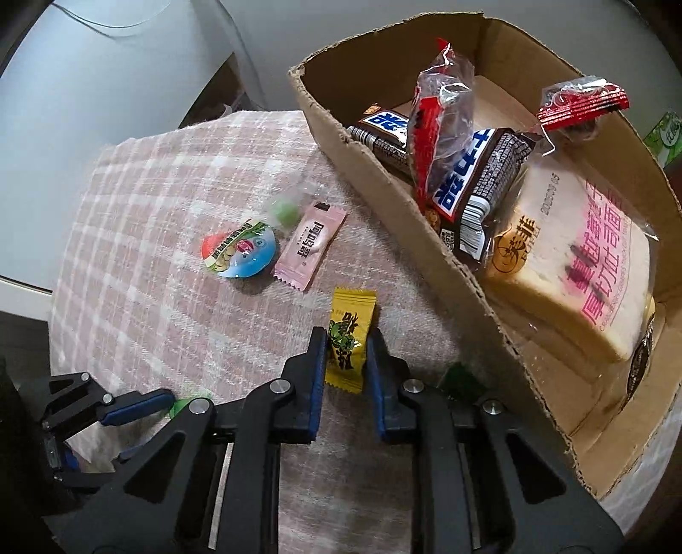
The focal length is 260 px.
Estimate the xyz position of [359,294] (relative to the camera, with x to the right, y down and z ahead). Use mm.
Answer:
(7, 10, 105)

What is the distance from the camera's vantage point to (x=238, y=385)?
0.107 meters

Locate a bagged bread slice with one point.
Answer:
(584, 264)

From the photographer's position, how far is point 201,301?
0.392 ft

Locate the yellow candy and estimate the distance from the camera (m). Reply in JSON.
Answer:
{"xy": [350, 337], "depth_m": 0.101}

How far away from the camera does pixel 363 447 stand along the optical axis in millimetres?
93

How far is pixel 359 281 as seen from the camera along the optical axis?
0.359 ft

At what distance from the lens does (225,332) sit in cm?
11.4

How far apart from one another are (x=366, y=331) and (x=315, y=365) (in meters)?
0.024

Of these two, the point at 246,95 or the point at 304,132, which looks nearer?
the point at 304,132

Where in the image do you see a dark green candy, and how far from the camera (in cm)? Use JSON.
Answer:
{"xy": [463, 379], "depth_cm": 9.5}

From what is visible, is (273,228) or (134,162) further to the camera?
(134,162)

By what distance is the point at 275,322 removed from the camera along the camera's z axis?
4.39 inches

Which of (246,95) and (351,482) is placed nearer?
(351,482)

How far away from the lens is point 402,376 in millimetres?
85

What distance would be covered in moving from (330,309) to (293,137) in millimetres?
98

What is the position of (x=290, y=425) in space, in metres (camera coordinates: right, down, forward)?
(-0.015, 0.045, 0.065)

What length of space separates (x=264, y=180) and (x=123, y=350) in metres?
0.142

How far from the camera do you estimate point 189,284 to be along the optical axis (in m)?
0.123

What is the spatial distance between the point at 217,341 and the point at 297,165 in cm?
9.8
